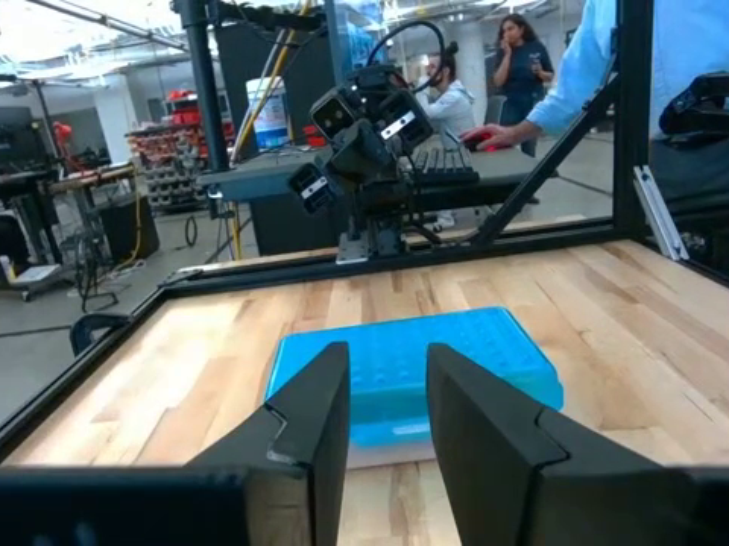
Question: From where this photo was taken, how far away is point (711, 166)? [centimeters]
Answer: 74.4 cm

Question: Calculate the distance from point (634, 163) to point (227, 284). [centimeters]
Answer: 56.9 cm

Question: Compute the depth of point (634, 163) in camera coordinates. [centimeters]
Answer: 64.8 cm

Question: What depth does the camera see point (634, 149) at? [centimeters]
Answer: 64.2 cm

